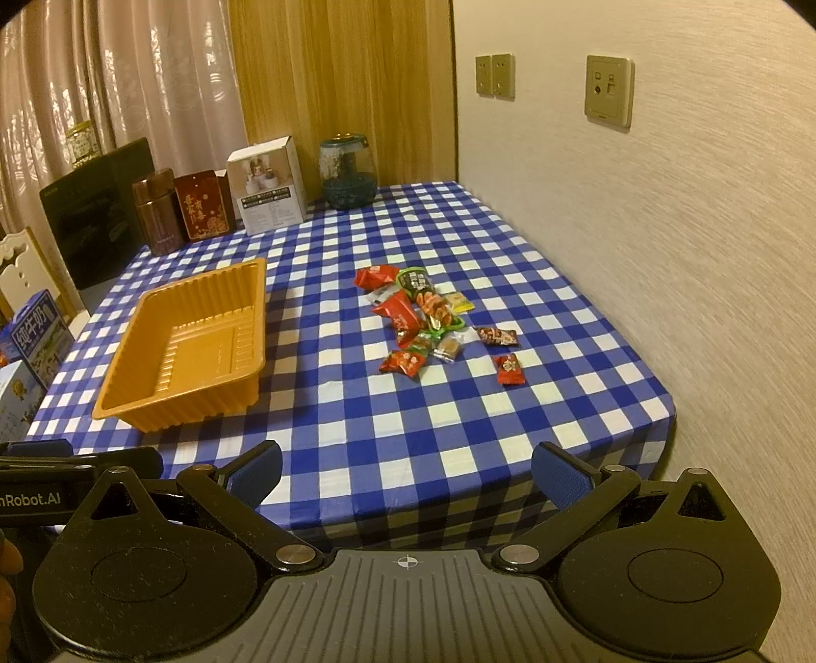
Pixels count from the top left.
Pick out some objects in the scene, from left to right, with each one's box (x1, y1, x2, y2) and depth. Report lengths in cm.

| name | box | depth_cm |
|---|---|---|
| yellow plastic basket | [92, 259, 266, 432] | 48.1 |
| white cardboard box | [226, 136, 306, 235] | 70.2 |
| glass jar | [320, 133, 377, 210] | 76.6 |
| red snack packet | [354, 265, 399, 291] | 53.8 |
| red snack packet | [372, 290, 421, 349] | 44.7 |
| red snack packet | [379, 350, 426, 378] | 40.5 |
| green snack packet | [397, 267, 465, 338] | 49.5 |
| green snack packet | [406, 330, 438, 356] | 43.1 |
| brown snack packet | [434, 335, 462, 363] | 42.5 |
| yellow snack packet | [444, 292, 475, 314] | 49.3 |
| beige wall socket | [475, 55, 493, 96] | 58.9 |
| beige wall socket | [492, 54, 515, 99] | 51.9 |
| red snack packet | [494, 353, 526, 385] | 38.7 |
| beige wall socket | [584, 55, 635, 128] | 31.4 |

